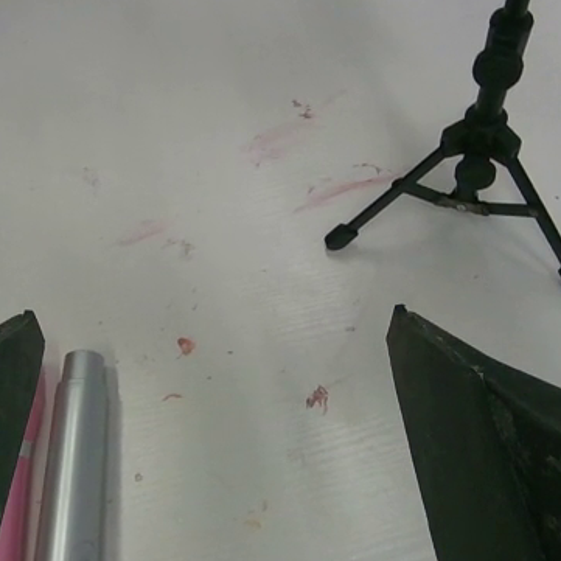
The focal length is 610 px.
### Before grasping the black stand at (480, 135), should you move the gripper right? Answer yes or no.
yes

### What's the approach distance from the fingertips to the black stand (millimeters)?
183 millimeters

